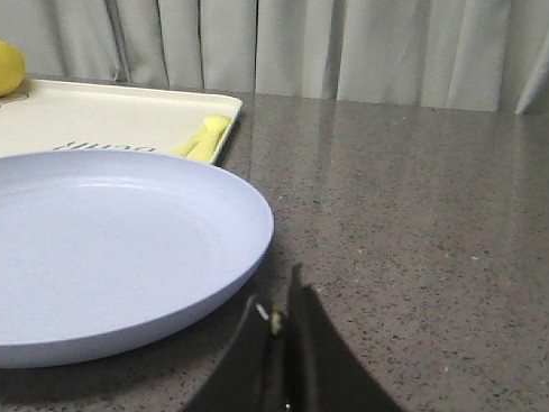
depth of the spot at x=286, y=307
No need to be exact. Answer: Around 0.11 metres.
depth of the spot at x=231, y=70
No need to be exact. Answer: Around 0.75 metres.
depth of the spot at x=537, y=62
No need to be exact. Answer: Around 0.70 metres.
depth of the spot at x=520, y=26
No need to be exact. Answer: Around 0.69 metres.
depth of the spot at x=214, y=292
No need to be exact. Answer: Around 0.24 metres.
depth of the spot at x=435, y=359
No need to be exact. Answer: Around 0.26 metres.
